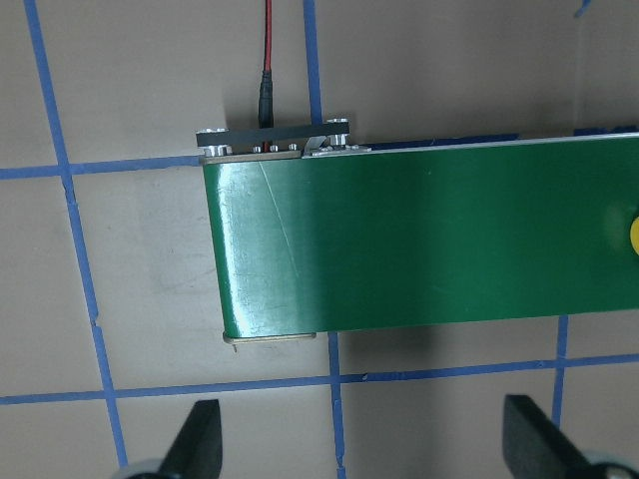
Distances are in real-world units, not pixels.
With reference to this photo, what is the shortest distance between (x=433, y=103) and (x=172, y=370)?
0.37 m

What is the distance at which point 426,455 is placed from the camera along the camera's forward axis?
52.0 cm

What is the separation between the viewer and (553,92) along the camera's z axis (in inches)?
16.64

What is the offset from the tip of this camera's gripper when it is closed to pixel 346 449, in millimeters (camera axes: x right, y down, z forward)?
(15, 174, 355)

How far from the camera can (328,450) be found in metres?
0.52

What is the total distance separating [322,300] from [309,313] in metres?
0.02

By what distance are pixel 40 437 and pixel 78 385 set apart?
0.08m

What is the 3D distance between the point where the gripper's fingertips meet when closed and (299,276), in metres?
0.23

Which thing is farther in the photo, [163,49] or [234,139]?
[163,49]

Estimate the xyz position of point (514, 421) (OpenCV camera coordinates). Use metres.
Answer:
(0.056, 0.053, 0.135)

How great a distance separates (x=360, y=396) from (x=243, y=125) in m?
0.31

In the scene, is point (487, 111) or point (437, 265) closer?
point (437, 265)

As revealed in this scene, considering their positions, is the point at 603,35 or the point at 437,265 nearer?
the point at 437,265

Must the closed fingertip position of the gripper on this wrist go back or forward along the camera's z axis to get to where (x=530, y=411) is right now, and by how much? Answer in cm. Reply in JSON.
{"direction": "back", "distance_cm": 3.0}

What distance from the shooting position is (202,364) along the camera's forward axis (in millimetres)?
485

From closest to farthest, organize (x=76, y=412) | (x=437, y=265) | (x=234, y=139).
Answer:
1. (x=234, y=139)
2. (x=437, y=265)
3. (x=76, y=412)

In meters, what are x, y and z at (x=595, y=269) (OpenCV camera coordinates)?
(0.229, 0.024, 0.388)

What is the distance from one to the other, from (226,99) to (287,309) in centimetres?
19.7

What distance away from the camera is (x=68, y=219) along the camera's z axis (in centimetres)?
44.3

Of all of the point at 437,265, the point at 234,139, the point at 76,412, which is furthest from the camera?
the point at 76,412

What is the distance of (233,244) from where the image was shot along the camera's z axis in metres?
0.38

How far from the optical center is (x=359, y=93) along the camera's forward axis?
419mm

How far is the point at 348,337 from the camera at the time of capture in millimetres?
481

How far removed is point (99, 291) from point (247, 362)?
0.17 m

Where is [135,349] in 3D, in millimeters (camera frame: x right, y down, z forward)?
(-193, 112, 479)

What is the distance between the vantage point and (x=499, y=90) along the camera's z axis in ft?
1.38

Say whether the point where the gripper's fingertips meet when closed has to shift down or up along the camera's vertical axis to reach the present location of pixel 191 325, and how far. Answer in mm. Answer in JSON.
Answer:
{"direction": "down", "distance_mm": 29}
